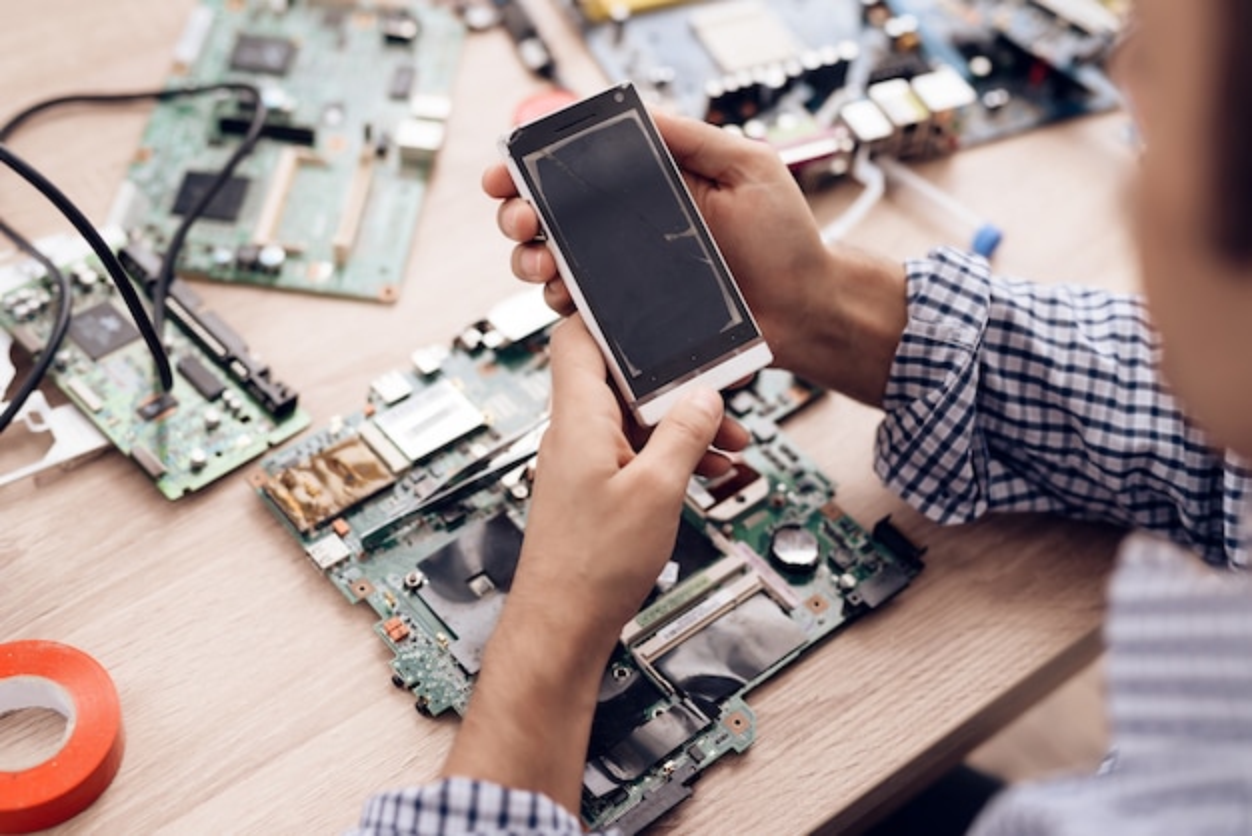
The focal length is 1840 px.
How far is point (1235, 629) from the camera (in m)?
0.548
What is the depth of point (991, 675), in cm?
72.6
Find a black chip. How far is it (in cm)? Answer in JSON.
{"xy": [219, 203], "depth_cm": 82.6}
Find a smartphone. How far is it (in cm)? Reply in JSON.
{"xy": [633, 251], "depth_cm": 71.6}
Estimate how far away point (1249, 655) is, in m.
0.545
